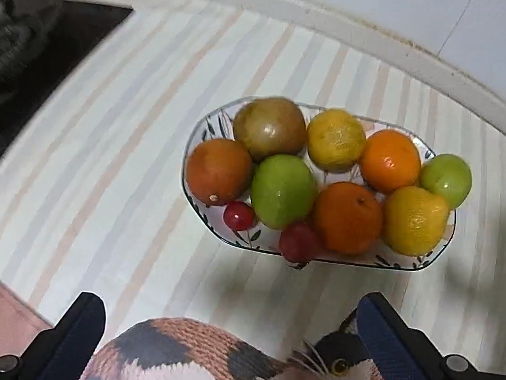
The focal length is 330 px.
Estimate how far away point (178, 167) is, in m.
0.32
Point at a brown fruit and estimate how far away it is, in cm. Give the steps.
Location: (219, 166)
Edges: (184, 172), (251, 172)
Size in pixels = 251 − 184 = 67 px
True size ≈ 5.3 cm
Distance = focal length × true size / size in pixels = 330 × 5.3 / 67 = 26.1 cm
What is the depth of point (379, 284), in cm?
27.5
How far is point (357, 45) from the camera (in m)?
0.39
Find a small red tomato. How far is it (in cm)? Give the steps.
Location: (298, 240)
Edges: (288, 225), (309, 261)
Size in pixels = √((309 − 288)² + (261 − 225)²) = 42 px
True size ≈ 3.1 cm
Distance = focal length × true size / size in pixels = 330 × 3.1 / 42 = 24.4 cm
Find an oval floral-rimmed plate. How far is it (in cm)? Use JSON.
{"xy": [216, 125], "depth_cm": 31.1}
